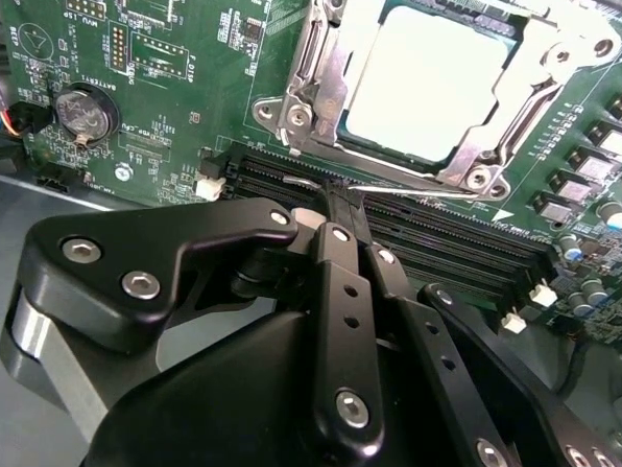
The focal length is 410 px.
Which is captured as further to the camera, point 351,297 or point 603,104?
point 603,104

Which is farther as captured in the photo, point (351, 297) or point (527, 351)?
point (527, 351)

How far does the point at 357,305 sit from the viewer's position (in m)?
0.090

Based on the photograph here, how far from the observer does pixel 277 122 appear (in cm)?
14.9

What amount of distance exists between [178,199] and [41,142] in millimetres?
61

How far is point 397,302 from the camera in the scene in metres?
0.102

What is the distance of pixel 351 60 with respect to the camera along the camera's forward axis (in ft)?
0.424

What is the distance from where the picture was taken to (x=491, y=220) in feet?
0.561

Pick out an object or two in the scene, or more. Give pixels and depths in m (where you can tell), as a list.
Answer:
- cpu cover [320,62]: 0.131 m
- thin wire cpu locking lever [409,192]

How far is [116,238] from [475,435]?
7.4 centimetres

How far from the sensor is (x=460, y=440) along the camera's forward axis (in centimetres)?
6.7

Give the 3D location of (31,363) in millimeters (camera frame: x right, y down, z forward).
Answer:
(-52, 24, 75)

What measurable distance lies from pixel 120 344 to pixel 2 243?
12.1 cm

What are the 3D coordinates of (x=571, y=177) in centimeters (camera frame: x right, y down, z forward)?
(9.4, -2.0, 15.0)

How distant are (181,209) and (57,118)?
0.343 feet

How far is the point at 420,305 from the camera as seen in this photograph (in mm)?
102

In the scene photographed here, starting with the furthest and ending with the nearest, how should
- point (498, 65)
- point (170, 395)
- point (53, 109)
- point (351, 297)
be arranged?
point (53, 109) → point (498, 65) → point (351, 297) → point (170, 395)

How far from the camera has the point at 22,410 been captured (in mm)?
117
